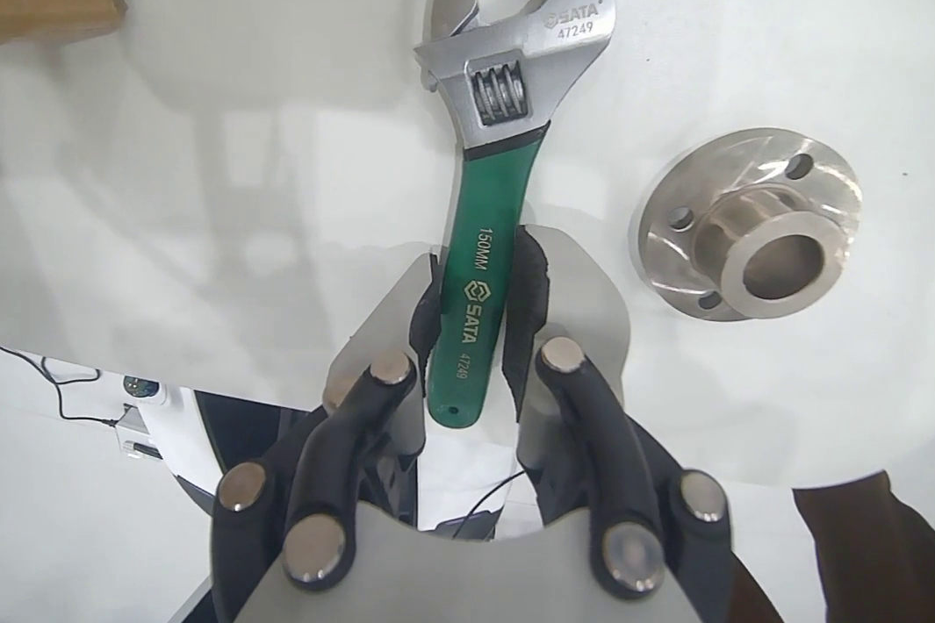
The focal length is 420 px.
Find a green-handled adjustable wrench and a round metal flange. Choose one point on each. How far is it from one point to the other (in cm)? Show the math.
Green-handled adjustable wrench: pixel (500, 77), depth ≈ 9.7 cm
Round metal flange: pixel (750, 225), depth ≈ 9.4 cm
Offset across the image ≈ 6.7 cm
Depth offset = 9.7 - 9.4 = 0.3 cm
Total distance = √(offset across the image² + depth offset²) = √(6.7² + 0.3²) = 6.7 cm
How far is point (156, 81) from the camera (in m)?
0.111
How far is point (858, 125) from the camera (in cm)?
9.9
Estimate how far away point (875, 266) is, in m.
0.118
